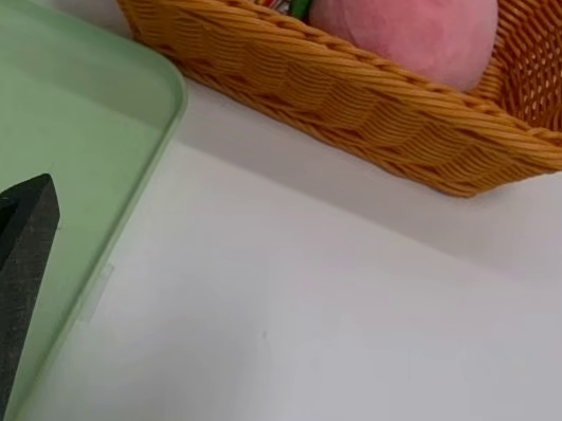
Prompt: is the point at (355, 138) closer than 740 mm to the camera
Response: yes

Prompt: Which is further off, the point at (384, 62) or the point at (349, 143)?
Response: the point at (349, 143)

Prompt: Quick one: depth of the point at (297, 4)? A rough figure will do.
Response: 386 mm

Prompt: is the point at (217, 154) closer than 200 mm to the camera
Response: no

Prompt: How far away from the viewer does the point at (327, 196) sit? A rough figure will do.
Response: 377 mm

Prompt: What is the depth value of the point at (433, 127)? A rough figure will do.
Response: 339 mm

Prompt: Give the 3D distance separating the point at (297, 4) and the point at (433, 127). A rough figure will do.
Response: 109 mm

